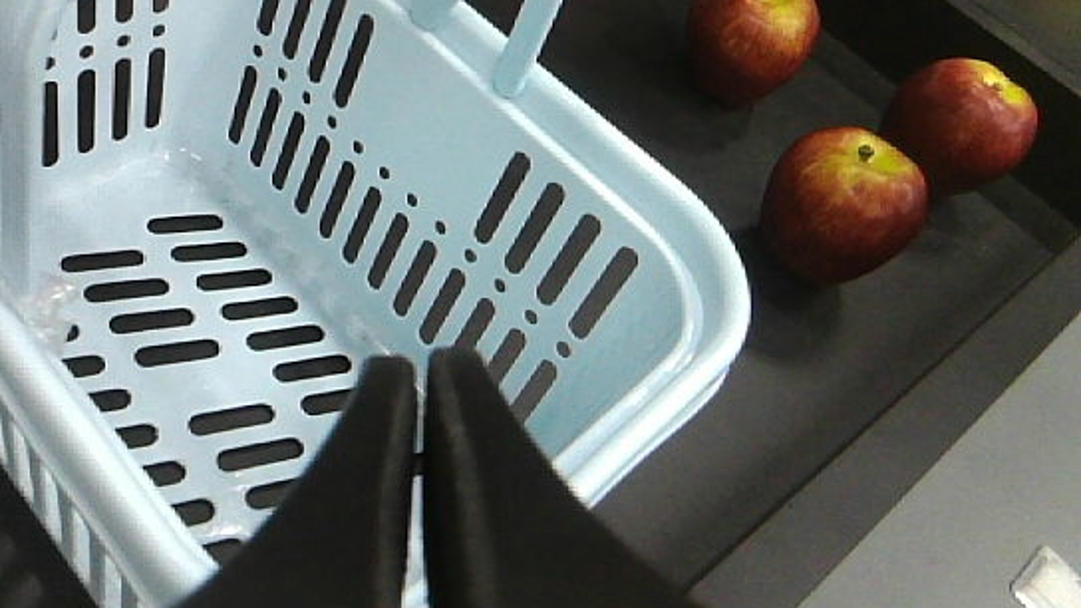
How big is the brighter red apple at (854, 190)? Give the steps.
True span ≈ 8.2 cm
Opposite edges: (781, 263), (897, 148)
Span in the image = √((897 - 781)² + (263 - 148)²) = 163 px
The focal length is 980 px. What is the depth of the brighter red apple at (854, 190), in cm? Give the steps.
Distance from the camera = focal length × true span / span in the image = 980 × 8.2 / 163 = 49.3 cm
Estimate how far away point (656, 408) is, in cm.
26.4
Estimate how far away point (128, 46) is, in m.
0.40
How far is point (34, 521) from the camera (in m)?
0.34
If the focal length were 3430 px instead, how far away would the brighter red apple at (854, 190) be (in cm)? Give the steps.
Distance from the camera = focal length × true span / span in the image = 3430 × 8.2 / 163 = 172.6 cm
